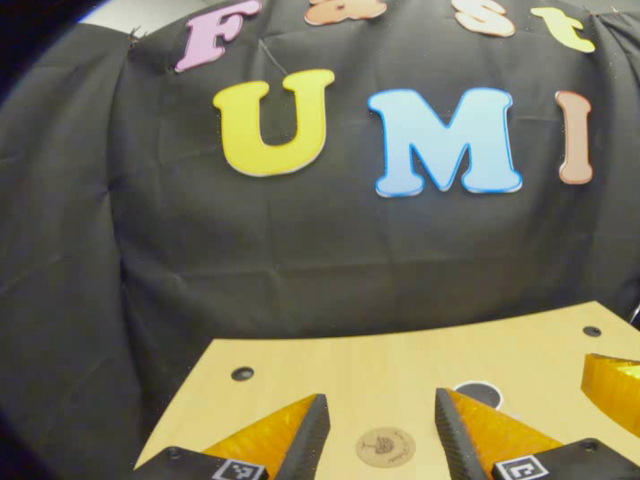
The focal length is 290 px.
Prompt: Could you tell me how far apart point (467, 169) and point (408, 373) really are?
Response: Around 53.3 centimeters

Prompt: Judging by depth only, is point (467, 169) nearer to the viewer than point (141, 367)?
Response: Yes

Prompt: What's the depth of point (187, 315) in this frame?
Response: Around 75.8 centimeters

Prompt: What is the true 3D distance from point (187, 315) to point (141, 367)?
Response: Around 40.0 centimeters

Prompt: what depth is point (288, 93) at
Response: Around 58.8 centimeters

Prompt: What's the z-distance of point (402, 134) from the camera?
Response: Around 56.9 centimeters

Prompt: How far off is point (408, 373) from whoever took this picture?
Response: Around 50.2 centimeters

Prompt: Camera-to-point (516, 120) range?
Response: Around 51.8 centimeters

